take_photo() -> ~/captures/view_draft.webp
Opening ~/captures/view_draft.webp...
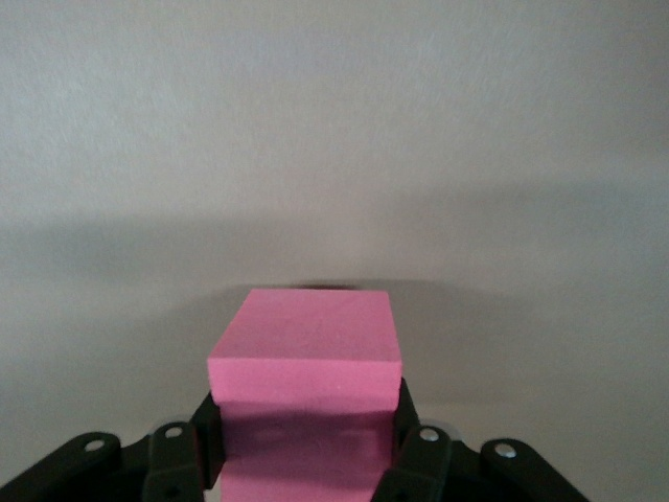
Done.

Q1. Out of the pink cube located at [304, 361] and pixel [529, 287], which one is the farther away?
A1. Pixel [529, 287]

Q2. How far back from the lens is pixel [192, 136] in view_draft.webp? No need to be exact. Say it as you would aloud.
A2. Nineteen centimetres

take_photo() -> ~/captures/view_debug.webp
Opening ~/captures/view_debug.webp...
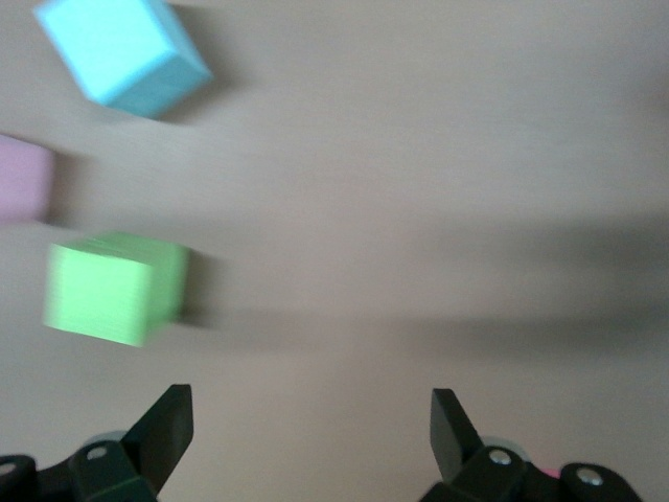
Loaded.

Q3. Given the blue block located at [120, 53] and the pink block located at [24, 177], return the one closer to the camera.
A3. The blue block

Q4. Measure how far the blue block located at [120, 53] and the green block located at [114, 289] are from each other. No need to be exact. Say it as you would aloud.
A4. Fifteen centimetres

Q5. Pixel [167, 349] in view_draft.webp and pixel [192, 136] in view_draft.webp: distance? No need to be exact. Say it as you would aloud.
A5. Eleven centimetres

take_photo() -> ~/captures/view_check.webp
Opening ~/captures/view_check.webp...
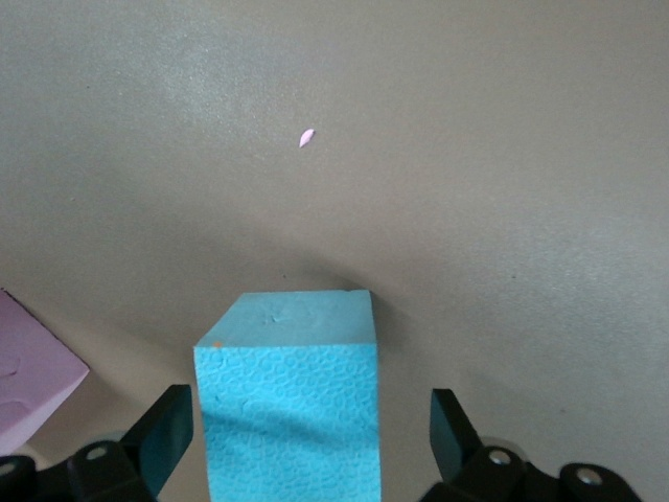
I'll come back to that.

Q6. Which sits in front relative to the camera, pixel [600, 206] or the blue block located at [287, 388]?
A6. The blue block located at [287, 388]

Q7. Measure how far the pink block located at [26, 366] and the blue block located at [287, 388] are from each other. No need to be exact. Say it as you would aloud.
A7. Thirteen centimetres

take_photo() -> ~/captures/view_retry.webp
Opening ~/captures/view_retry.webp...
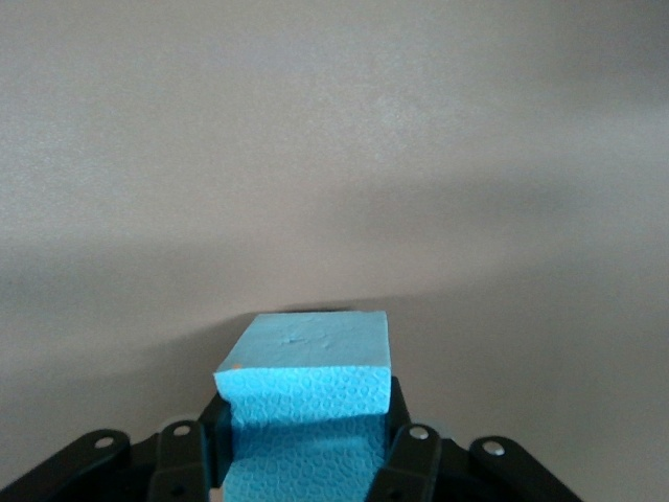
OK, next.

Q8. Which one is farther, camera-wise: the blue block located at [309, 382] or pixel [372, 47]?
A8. Pixel [372, 47]

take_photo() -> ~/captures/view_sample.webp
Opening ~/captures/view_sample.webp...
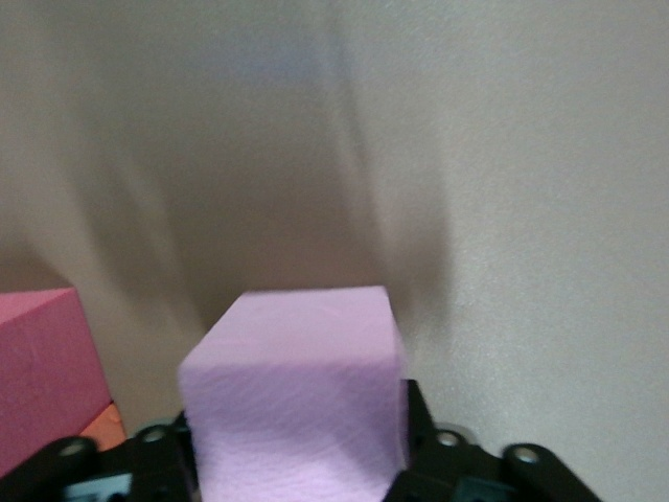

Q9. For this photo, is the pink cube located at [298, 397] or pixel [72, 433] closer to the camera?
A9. The pink cube located at [298, 397]

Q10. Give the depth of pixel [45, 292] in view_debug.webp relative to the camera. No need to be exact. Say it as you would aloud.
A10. Thirty-four centimetres

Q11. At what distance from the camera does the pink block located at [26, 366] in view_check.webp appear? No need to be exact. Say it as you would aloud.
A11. Eighteen centimetres

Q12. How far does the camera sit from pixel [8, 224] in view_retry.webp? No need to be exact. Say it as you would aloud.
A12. Eighteen centimetres

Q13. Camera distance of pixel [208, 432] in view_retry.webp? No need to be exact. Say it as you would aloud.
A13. Twelve centimetres

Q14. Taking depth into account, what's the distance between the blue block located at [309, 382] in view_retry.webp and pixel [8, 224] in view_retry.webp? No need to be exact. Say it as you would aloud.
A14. Fifteen centimetres

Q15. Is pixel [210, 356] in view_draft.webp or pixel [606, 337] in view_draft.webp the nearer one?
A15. Pixel [210, 356] in view_draft.webp

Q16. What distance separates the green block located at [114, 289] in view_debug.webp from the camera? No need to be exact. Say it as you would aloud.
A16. Twenty-seven centimetres

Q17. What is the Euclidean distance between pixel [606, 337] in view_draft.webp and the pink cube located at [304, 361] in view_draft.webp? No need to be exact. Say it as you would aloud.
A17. Eighteen centimetres

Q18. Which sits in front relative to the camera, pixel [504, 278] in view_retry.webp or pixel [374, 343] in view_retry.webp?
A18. Pixel [374, 343] in view_retry.webp

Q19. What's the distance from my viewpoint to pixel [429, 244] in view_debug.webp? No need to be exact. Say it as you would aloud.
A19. Thirty-one centimetres

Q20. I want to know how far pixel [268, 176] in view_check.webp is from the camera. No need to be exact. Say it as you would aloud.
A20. Eighteen centimetres

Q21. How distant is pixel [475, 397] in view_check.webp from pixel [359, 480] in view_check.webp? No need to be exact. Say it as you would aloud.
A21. Eight centimetres

